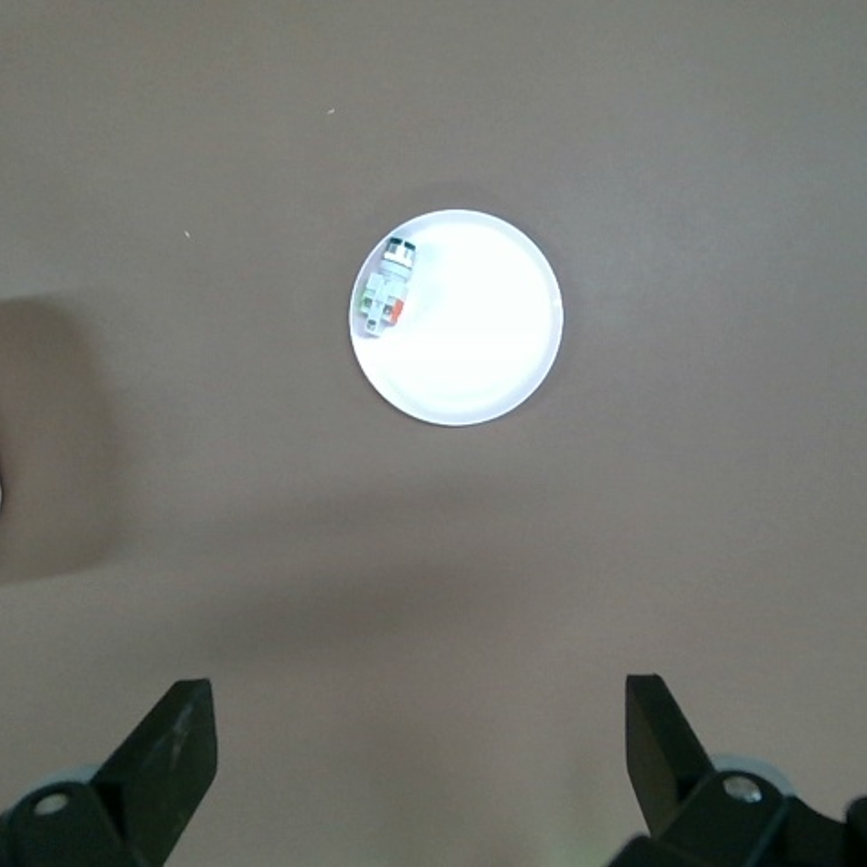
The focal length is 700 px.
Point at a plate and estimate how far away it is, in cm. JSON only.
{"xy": [468, 351], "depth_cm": 62.3}
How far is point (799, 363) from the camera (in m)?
0.62
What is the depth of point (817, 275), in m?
0.61
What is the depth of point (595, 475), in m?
0.63
